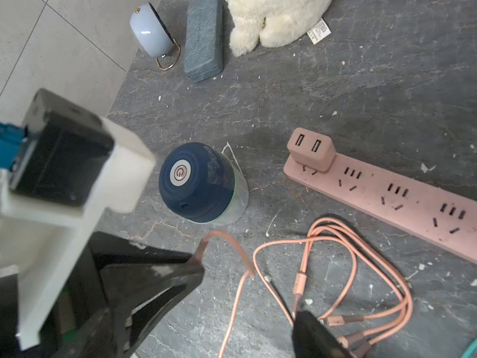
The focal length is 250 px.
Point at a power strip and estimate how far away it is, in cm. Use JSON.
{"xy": [450, 225], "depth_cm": 22.7}
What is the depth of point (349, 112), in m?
0.32
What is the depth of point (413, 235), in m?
0.25
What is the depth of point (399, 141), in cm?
28.8
